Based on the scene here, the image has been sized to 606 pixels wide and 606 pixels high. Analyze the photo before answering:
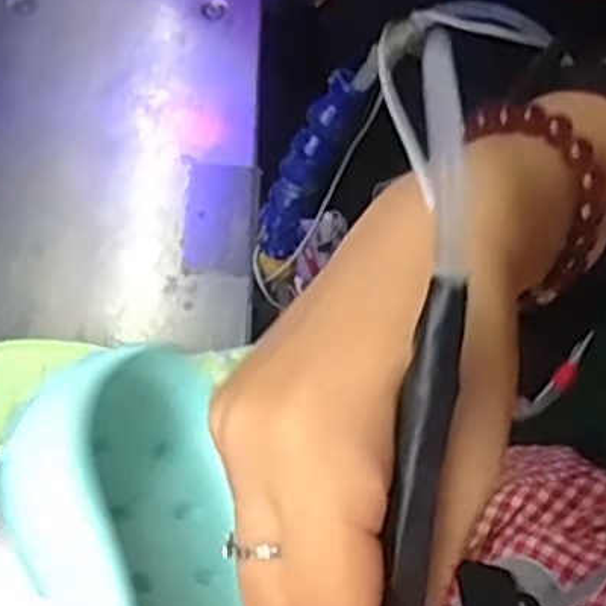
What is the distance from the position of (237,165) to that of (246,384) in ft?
1.495

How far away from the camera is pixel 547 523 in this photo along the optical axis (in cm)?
47.7

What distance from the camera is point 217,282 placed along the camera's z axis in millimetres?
584

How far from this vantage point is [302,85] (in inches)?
36.24

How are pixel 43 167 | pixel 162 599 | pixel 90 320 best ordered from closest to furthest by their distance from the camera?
1. pixel 162 599
2. pixel 90 320
3. pixel 43 167

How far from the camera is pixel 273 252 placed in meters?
0.571

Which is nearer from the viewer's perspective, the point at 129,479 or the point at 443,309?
the point at 443,309

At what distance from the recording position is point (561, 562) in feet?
1.493

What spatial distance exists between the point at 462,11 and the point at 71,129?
0.314m

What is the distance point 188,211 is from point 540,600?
0.340 meters

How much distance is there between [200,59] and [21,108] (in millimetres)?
135

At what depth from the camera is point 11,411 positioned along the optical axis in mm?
496

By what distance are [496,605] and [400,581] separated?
0.916 feet

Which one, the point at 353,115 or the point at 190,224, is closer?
the point at 353,115

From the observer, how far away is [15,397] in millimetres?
501

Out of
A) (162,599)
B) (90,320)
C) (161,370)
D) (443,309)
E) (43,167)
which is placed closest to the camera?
(443,309)

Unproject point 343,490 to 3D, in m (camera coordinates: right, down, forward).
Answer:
(0.008, 0.037, 0.170)

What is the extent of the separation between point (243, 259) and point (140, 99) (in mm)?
156

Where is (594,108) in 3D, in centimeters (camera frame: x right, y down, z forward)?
(8.5, -5.5, 26.0)

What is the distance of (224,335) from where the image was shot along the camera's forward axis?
567 millimetres

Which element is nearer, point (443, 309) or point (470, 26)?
point (443, 309)

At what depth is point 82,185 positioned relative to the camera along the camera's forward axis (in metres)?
0.628

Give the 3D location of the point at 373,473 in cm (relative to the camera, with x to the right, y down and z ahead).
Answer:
(1.4, 3.4, 17.2)
